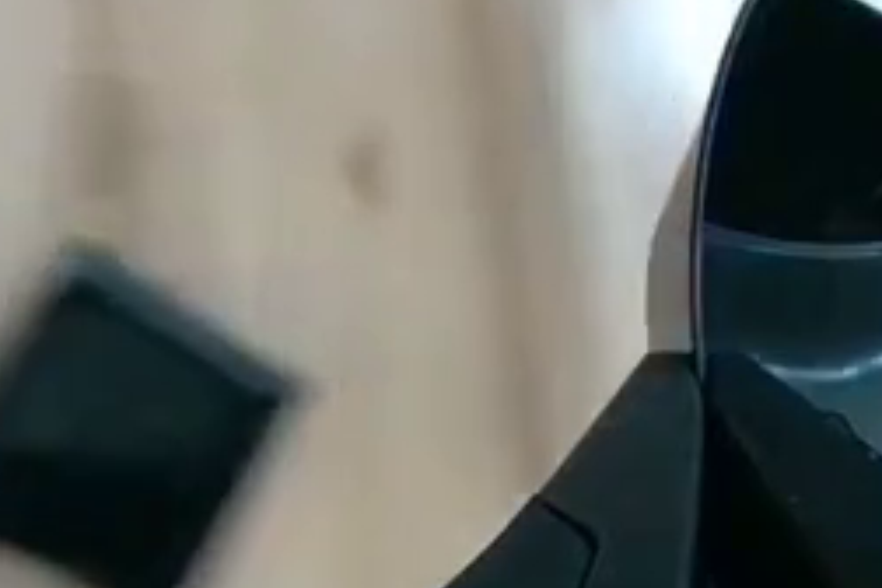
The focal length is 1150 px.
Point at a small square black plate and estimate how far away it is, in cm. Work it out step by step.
Pixel: (96, 456)
Edge pixels: (38, 553), (181, 308)
Span in the image = √((181 − 38)² + (553 − 308)²) = 284 px
Real span ≈ 5.8 cm
Depth = focal length × real span / span in the image = 1150 × 5.8 / 284 = 23.5 cm
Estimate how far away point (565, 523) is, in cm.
7.1
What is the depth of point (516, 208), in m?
0.341
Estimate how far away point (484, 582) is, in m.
0.064
